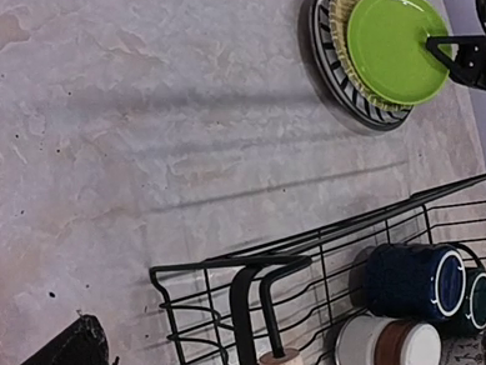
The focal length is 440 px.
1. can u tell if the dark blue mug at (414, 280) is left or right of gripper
Right
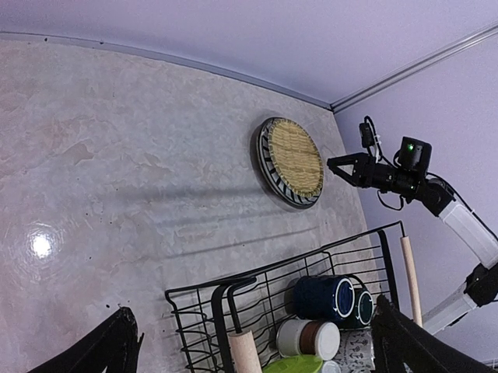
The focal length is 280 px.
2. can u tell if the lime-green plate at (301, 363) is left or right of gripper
Right
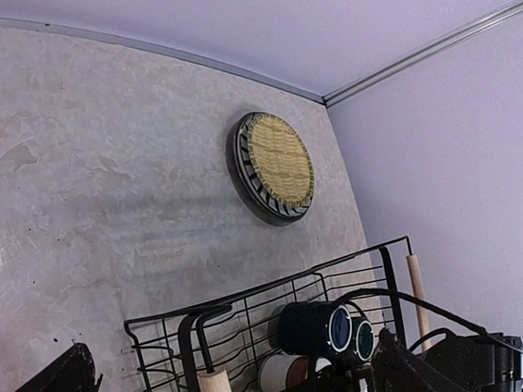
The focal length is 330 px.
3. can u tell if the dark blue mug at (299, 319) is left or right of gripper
Right
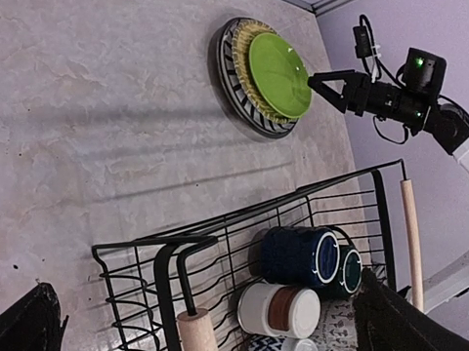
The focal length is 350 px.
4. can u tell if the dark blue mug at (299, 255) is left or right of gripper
Right
